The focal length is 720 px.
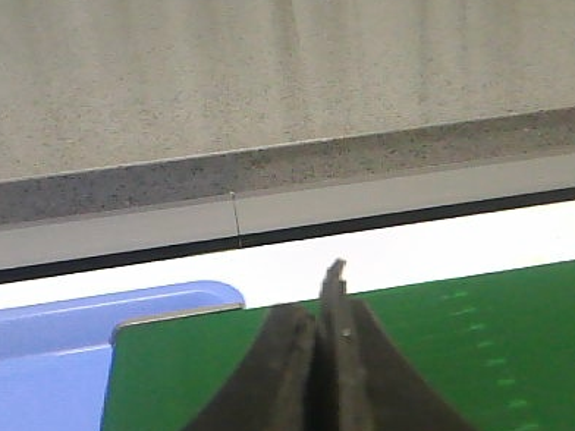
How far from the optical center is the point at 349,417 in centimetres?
8.4

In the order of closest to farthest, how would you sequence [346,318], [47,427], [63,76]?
[346,318], [47,427], [63,76]

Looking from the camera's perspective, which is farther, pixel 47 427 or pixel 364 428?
pixel 47 427

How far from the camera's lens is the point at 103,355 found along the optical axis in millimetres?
521

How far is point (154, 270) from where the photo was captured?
0.61 m

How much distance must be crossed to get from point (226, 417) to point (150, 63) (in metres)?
0.75

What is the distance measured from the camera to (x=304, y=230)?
63.1 cm

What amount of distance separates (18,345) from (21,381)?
29mm

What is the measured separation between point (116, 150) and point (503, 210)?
1.114ft

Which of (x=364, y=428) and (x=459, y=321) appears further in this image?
(x=459, y=321)

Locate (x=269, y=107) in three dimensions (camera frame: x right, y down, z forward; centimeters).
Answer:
(-1.7, -9.8, 65.3)

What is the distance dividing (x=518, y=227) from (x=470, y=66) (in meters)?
0.17

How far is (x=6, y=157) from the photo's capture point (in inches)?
24.02

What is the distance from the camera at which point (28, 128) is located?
66.0 cm

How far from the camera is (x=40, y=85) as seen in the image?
2.502 ft

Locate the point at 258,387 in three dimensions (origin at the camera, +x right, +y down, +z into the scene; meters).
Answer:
(-0.003, 0.021, 0.091)

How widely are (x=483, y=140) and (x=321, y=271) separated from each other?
17.4cm

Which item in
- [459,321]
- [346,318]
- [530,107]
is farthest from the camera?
[530,107]

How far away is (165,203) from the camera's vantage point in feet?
1.96

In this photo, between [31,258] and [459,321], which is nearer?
[459,321]

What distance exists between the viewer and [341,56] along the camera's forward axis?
0.76 metres

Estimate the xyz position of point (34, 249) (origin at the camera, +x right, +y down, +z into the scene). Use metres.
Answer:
(-0.209, 0.028, 0.610)

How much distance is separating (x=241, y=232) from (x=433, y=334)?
0.26 meters
